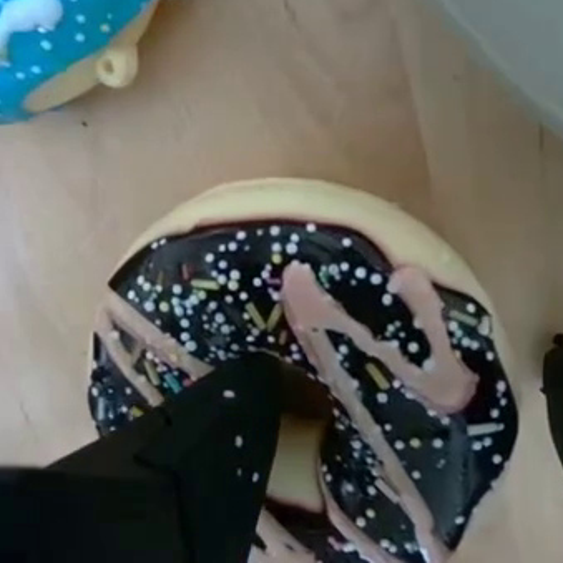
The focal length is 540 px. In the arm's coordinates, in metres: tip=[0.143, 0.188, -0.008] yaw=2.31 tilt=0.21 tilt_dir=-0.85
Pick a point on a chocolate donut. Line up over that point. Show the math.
Chocolate donut: at (301, 372)
Where the gripper would land: (413, 358)
Gap right in the picture ~ -0.017 m
Gap up in the picture ~ 0.007 m (measured parallel to the ground, though from here the point appears below the landing spot)
Picture right, in the arm's axes = (cos(yaw), sin(yaw)) = (cos(2.31), sin(2.31)) = (-0.674, 0.739)
Picture up, in the arm's axes = (-sin(yaw), cos(yaw)) = (-0.739, -0.674)
Move = gap right * picture right + gap up * picture up = -0.017 * (-0.674, 0.739) + 0.007 * (-0.739, -0.674) = (0.006, -0.017) m
New position = tip + move = (0.143, 0.188) + (0.006, -0.017) = (0.149, 0.171) m
Length of the move = sqrt(0.006**2 + (-0.017)**2) = 0.018 m
Lined up before moving (within 0.02 m)? 0.018 < 0.02, so yes
